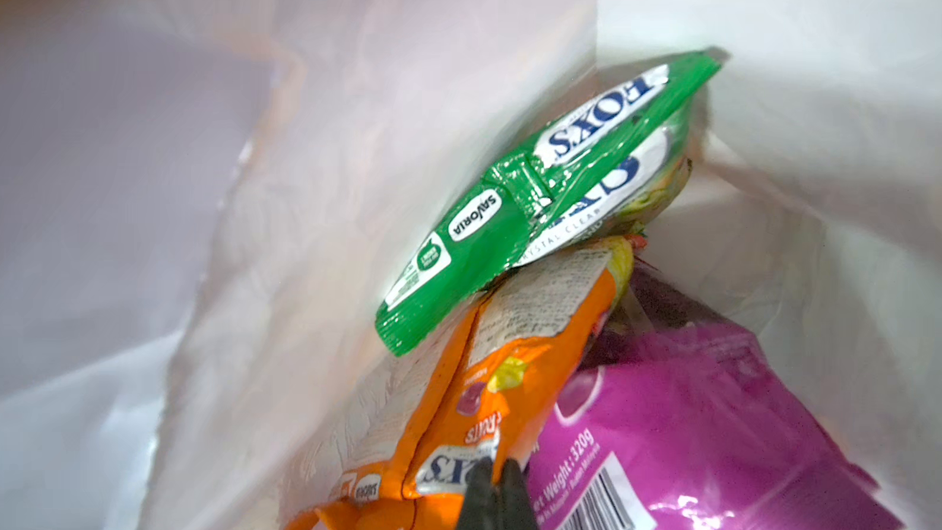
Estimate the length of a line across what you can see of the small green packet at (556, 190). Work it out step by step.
Actual size ~ 12.8 cm
Edges: (389, 290), (687, 114)
Size in pixels = sqrt((687 - 389)**2 + (290 - 114)**2) = 346 px
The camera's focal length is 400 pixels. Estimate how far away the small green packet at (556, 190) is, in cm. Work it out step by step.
Depth = focal length * actual size / size in pixels = 400 * 12.8 / 346 = 14.8 cm
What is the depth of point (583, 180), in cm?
14.2
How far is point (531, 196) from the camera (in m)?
0.147
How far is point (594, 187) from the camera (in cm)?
14.3
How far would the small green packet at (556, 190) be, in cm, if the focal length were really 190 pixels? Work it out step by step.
Depth = focal length * actual size / size in pixels = 190 * 12.8 / 346 = 7.0 cm
